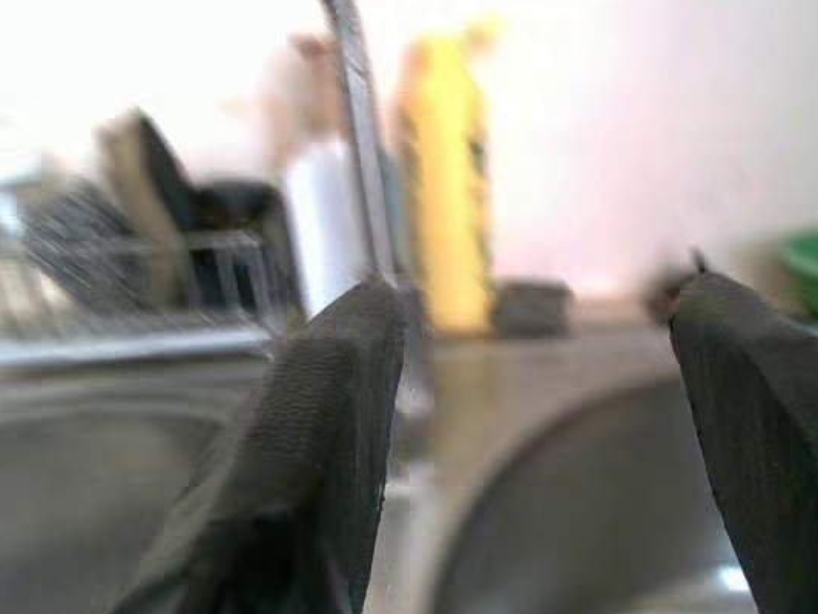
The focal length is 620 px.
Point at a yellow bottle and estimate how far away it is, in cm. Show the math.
Location: (445, 180)
Edge pixels: (440, 331), (448, 30)
Apparent span = sqrt((448 - 440)**2 + (331 - 30)**2) = 301 px
Real span ~ 19.2 cm
Depth = focal length * real span / apparent span = 620 * 19.2 / 301 = 39.5 cm
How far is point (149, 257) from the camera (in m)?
0.355
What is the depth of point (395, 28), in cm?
39.3
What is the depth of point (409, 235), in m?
0.400
